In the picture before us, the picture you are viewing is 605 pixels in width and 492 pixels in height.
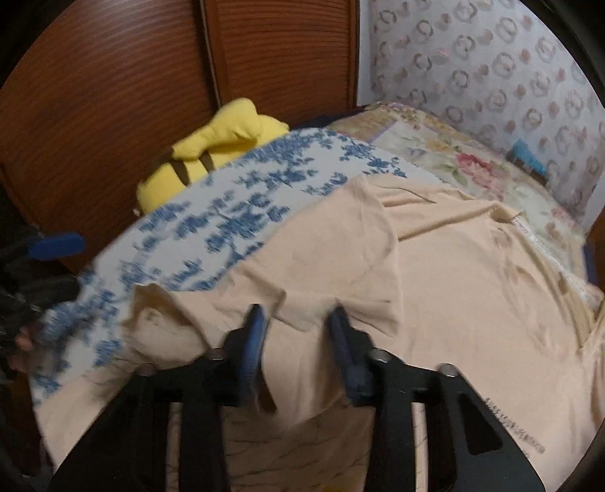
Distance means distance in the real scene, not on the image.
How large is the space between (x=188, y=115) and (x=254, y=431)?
28.09 inches

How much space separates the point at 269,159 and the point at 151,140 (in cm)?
49.4

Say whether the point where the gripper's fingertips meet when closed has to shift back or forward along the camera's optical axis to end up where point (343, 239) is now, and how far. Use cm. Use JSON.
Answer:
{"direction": "forward", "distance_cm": 2.0}

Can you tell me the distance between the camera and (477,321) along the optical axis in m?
0.12

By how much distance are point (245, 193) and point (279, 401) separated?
16.8 centimetres

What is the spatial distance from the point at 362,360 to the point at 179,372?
63 mm

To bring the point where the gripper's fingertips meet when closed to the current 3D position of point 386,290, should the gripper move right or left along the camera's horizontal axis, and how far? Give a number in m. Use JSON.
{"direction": "right", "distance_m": 0.052}

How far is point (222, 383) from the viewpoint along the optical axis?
0.213 feet

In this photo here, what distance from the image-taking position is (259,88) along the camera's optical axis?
2.007ft

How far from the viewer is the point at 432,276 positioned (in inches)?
5.36

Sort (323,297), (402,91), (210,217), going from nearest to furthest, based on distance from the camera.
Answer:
1. (323,297)
2. (210,217)
3. (402,91)

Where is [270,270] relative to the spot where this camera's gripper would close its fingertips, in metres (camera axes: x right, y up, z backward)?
(-0.015, 0.025, -0.004)

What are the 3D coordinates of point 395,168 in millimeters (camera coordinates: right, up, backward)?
(105, 87, -220)

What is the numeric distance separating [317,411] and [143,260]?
168 mm

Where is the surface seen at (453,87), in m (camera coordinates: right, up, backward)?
(1.173, 1.206, -1.103)

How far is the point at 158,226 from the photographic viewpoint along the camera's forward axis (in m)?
0.18

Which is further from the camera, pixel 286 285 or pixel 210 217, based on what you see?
pixel 210 217

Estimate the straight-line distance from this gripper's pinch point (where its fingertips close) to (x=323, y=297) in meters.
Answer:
0.02

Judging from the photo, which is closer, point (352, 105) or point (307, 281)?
point (307, 281)

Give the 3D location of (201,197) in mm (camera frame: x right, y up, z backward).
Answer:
(-89, 50, -204)

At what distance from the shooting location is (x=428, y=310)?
0.402 feet

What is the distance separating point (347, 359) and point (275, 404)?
0.05 metres

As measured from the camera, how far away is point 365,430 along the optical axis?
88mm

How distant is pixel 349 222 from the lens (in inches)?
6.25

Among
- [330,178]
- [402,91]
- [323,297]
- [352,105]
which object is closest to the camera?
[323,297]

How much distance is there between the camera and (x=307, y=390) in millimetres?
98

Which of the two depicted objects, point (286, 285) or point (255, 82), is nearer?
point (286, 285)
